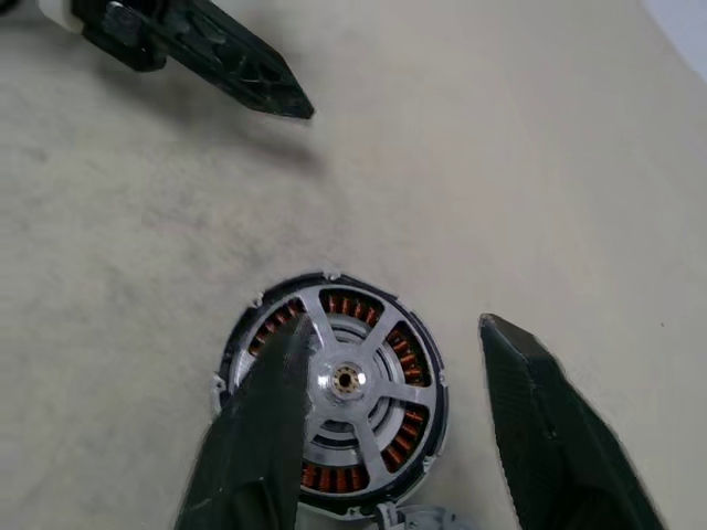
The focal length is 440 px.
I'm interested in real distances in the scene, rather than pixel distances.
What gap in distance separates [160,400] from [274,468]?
0.109 metres

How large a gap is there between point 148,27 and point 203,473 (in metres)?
0.186

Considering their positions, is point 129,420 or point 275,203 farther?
point 275,203

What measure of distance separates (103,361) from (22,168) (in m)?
0.093

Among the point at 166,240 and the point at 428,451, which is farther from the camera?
the point at 166,240

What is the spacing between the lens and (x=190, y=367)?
0.165 m

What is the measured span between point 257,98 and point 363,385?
0.150 meters

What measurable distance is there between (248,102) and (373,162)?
3.22 inches

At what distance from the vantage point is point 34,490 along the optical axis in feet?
0.434

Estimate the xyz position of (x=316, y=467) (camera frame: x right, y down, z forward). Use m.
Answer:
(-0.010, 0.061, 0.131)

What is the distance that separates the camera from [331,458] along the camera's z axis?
0.432 ft

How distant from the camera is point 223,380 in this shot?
4.82 inches

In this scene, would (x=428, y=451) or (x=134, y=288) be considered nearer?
(x=428, y=451)

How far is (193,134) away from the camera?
0.221m

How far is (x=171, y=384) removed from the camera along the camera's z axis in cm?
16.0

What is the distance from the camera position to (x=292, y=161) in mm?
239

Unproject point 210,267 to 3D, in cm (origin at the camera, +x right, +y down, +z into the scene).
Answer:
(-6.0, 0.2, 18.9)

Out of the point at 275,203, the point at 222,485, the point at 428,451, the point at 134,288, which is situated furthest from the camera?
the point at 275,203

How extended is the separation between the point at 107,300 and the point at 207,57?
0.375ft

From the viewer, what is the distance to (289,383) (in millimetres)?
81

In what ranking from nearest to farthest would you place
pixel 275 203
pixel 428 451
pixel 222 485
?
1. pixel 222 485
2. pixel 428 451
3. pixel 275 203

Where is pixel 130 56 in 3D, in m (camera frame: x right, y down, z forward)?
(-0.099, -0.095, 0.198)

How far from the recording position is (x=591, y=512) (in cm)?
6.1
